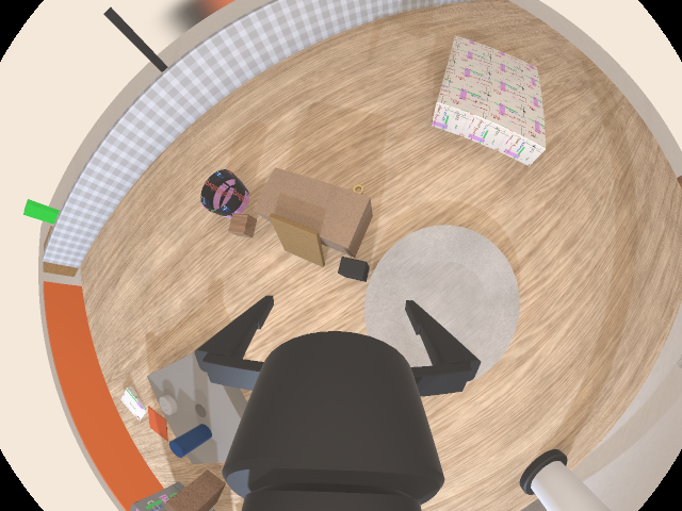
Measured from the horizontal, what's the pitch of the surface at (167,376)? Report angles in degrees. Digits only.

0

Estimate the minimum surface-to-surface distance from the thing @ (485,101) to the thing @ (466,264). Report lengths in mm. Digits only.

146

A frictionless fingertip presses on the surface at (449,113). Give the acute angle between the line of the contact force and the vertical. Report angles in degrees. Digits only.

89

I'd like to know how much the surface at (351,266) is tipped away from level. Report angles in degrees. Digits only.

0

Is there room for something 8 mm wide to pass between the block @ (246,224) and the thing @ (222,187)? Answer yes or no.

No.

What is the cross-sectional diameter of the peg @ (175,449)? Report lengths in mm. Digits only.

27

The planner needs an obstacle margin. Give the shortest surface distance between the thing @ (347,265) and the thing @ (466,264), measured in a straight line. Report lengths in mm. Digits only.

4

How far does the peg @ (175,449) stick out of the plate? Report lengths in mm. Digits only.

69

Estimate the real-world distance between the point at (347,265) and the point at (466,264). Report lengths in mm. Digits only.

148

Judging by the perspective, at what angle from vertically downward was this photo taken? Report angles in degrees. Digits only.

14

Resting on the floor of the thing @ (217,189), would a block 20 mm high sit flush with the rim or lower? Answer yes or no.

Yes.

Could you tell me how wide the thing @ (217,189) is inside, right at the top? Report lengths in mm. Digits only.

61

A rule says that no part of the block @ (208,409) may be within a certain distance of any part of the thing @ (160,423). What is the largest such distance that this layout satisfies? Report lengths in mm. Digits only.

50

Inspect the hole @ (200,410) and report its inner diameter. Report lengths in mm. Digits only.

23

